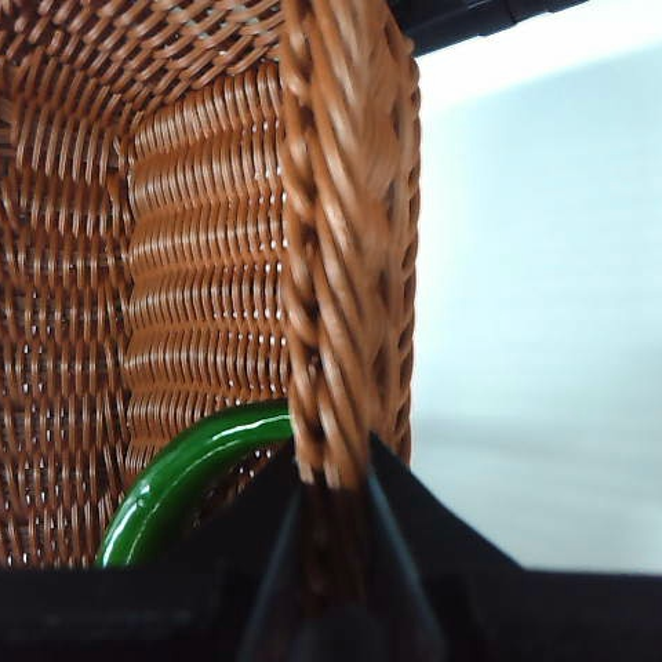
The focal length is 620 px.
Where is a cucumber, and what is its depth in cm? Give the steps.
Location: (179, 476)
Endpoints: (96, 557), (273, 401)
Apparent span = sqrt((273 - 96)**2 + (557 - 401)**2) = 236 px
Real span ~ 6.7 cm
Depth = focal length * real span / apparent span = 620 * 6.7 / 236 = 17.6 cm
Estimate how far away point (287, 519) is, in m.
0.095
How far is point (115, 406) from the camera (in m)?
0.255
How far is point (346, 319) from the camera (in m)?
0.108
